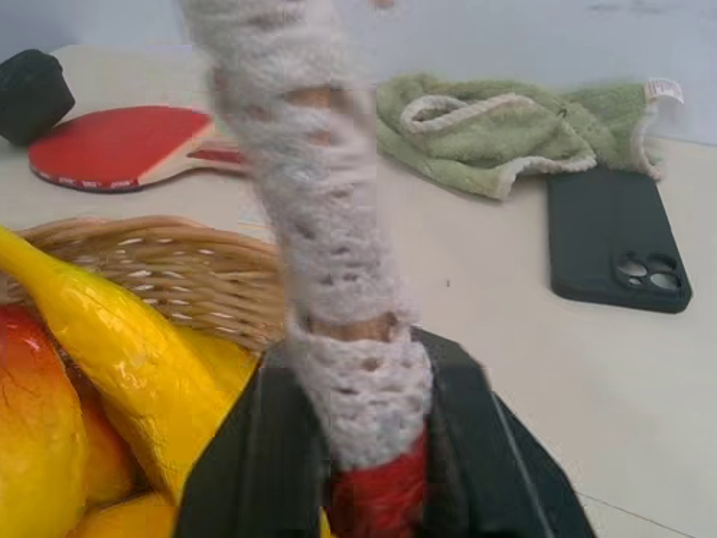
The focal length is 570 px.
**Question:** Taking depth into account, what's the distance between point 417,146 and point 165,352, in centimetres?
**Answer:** 31.6 centimetres

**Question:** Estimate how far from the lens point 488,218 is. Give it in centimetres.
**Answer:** 40.1 centimetres

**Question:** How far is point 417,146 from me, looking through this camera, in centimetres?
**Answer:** 45.0 centimetres

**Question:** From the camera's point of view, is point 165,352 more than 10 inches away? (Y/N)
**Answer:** N

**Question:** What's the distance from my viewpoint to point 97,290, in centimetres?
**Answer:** 17.3 centimetres

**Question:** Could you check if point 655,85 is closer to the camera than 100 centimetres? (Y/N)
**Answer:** Y

